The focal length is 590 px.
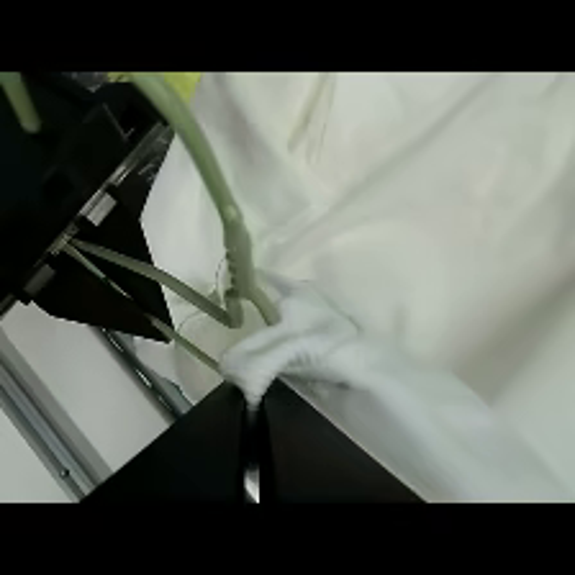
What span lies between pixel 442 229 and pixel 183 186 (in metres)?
0.198

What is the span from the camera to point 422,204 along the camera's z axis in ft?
1.337

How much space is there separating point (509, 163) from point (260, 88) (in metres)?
0.187

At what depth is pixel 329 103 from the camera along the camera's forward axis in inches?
17.03

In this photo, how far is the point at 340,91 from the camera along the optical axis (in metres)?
0.430

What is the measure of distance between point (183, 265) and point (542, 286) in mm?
254

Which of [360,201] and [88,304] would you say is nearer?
[88,304]

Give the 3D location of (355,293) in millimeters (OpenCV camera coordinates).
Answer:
(76, -15, 423)

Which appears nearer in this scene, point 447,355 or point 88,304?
point 88,304

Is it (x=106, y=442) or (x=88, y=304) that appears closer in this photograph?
(x=88, y=304)

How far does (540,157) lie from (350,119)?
13.0cm

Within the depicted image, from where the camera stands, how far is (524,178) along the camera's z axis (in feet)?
1.290

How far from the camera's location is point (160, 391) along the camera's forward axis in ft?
1.555

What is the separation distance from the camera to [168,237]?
1.495 ft

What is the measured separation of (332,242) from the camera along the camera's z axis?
0.425 meters

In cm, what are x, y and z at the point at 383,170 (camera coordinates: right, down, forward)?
(9.4, -10.2, 41.3)

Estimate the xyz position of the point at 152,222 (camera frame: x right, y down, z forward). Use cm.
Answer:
(-7.6, -7.3, 46.0)

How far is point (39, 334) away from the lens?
1.664 ft

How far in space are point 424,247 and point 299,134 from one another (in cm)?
12.6

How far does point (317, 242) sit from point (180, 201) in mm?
113

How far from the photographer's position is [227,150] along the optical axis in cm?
45.8
